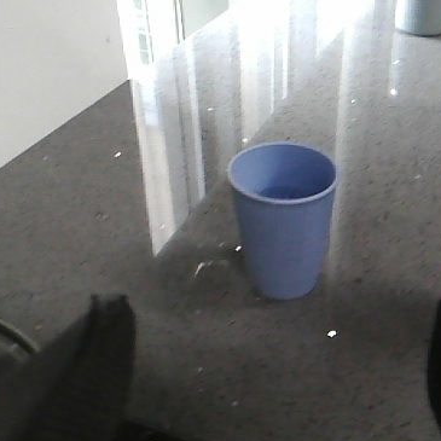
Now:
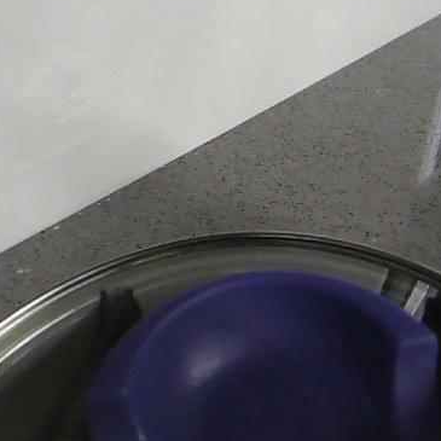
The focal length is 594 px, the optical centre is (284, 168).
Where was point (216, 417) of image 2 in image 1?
out of view
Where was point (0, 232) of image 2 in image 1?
out of view
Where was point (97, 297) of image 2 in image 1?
out of view
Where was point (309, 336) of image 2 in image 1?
moved
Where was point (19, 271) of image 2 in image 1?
out of view
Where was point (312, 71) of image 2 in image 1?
out of view
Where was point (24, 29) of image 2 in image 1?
out of view
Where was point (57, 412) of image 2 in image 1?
on the gripper
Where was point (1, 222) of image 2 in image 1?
out of view
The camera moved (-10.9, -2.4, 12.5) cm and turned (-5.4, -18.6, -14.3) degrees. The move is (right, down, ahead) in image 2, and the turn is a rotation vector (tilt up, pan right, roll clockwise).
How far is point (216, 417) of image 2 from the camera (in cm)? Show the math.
Match in image 1: out of view, so can't triangulate
Estimated depth ≈ 8.6 cm
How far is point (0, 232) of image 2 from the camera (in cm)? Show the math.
Match in image 1: out of view, so can't triangulate
Estimated depth ≈ 36.7 cm
